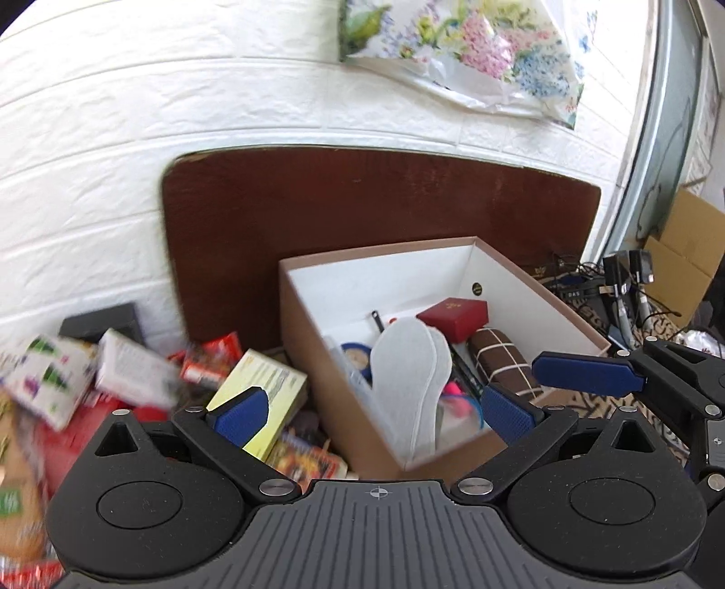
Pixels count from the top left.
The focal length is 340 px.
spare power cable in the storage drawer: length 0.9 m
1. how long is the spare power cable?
0.9 m
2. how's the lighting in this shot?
bright and fairly even
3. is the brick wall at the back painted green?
No, the brick wall is white.
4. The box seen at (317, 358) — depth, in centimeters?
29.7 centimetres.
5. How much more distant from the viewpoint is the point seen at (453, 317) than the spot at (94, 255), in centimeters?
17.0 centimetres.
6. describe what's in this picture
A black gripper with blue pads is in front of an open box holding insoles and other small items, with assorted packages to the left, a dark brown board and a white brick wall behind.
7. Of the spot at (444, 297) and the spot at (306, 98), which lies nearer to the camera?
The spot at (306, 98).
